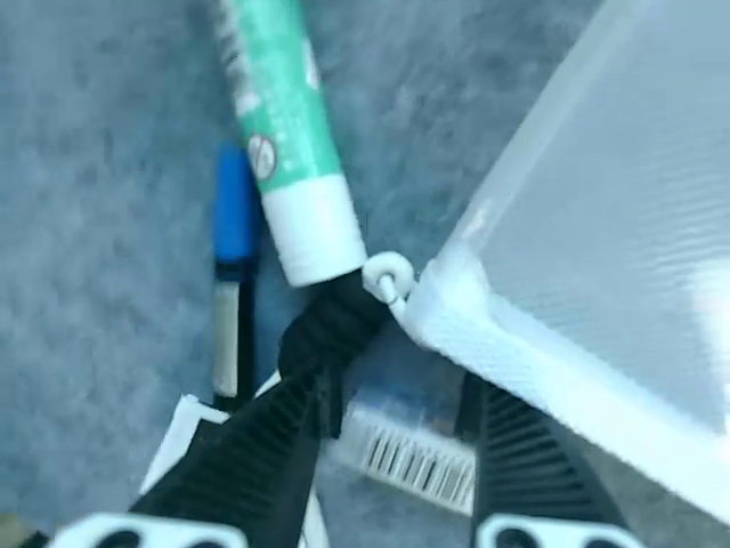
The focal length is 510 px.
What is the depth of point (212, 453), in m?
0.091
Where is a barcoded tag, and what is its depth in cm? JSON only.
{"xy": [419, 461], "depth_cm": 11.9}
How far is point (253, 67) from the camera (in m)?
0.118
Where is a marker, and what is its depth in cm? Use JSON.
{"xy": [236, 202], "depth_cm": 13.4}
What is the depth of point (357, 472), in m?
0.139
